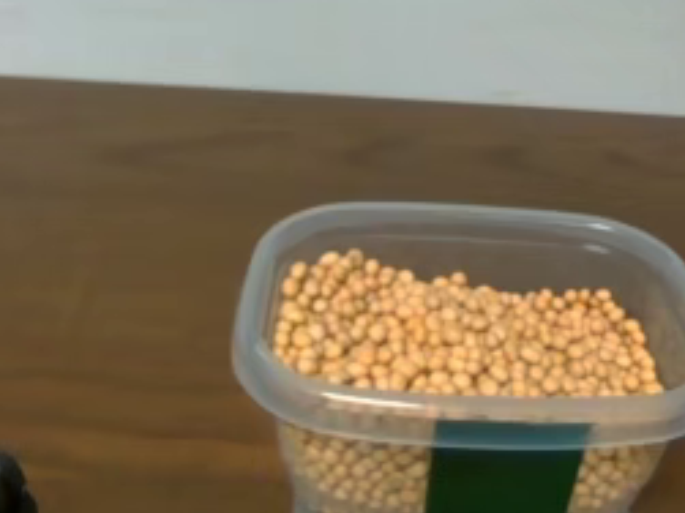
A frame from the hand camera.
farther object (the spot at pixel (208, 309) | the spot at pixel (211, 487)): The spot at pixel (208, 309)
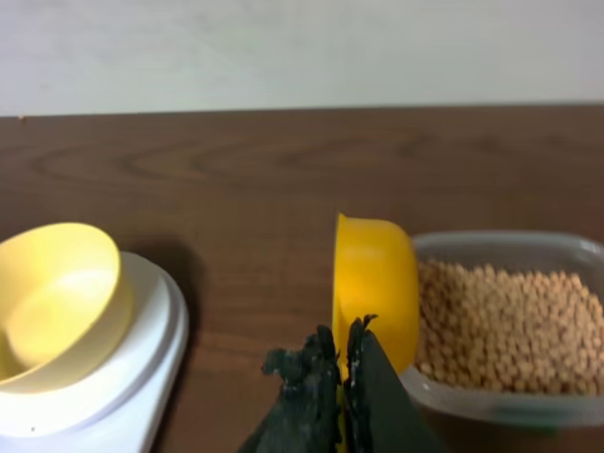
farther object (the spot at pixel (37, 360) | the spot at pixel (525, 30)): The spot at pixel (525, 30)
